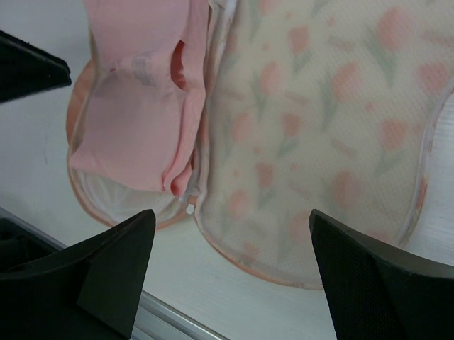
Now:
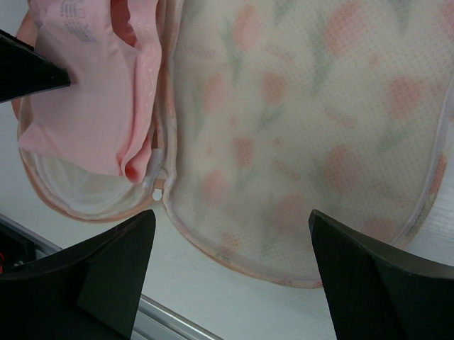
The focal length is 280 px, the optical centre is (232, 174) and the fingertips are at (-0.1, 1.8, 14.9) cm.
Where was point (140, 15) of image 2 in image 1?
[191, 67]
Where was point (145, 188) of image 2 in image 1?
[180, 203]
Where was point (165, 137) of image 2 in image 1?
[200, 160]
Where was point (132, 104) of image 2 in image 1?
[178, 134]
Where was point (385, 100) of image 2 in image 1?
[379, 136]
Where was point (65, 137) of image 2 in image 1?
[111, 159]
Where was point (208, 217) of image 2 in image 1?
[232, 229]
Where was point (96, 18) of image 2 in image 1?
[160, 69]
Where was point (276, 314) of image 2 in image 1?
[289, 316]
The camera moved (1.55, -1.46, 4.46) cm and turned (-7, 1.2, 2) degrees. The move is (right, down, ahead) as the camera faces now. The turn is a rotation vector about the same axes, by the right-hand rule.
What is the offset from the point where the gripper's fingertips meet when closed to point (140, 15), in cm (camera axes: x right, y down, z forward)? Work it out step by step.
Same point in image 1: (191, 67)
Lens distortion: small
Corrected for the turn = (191, 67) rotated by (7, -1.2, -2) degrees = (178, 27)
Parallax in x = 178 − 140 = 38 px
Pixels from centre = 178 − 232 = -54 px
Depth = (focal length × move right − pixels from centre × move ahead) / parallax = (280 × 1.55 − (-54) × 4.46) / 38 = (434 − (-240.84)) / 38 = 674.84 / 38 = 17.8 cm
Right of the camera = (x − centre x) × depth / focal length = (140 − 232) × 17.8 / 280 = -5.8 cm
Down from the camera = (y − centre y) × depth / focal length = (15 − 174) × 17.8 / 280 = -10.1 cm
From the fingertips = (right, down, depth) − fingertips = (-5.8, -10.1, 17.8) − (-0.1, 1.8, 14.9) = (-5.7, -11.9, 2.9) cm
Is that point where the fingertips would close? no
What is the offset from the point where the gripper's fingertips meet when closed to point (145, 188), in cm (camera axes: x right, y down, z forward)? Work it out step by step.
Same point in image 1: (180, 203)
Lens distortion: small
Corrected for the turn = (180, 203) rotated by (7, -1.2, -2) degrees = (175, 171)
Parallax in x = 175 − 145 = 30 px
Pixels from centre = 175 − 232 = -57 px
Depth = (focal length × move right − pixels from centre × move ahead) / parallax = (280 × 1.55 − (-57) × 4.46) / 30 = (434 − (-254.22)) / 30 = 688.22 / 30 = 22.9 cm
Right of the camera = (x − centre x) × depth / focal length = (145 − 232) × 22.9 / 280 = -7.1 cm
Down from the camera = (y − centre y) × depth / focal length = (188 − 174) × 22.9 / 280 = 1.1 cm
From the fingertips = (right, down, depth) − fingertips = (-7.1, 1.1, 22.9) − (-0.1, 1.8, 14.9) = (-7.0, -0.7, 8.0) cm
Is that point where the fingertips would close? no
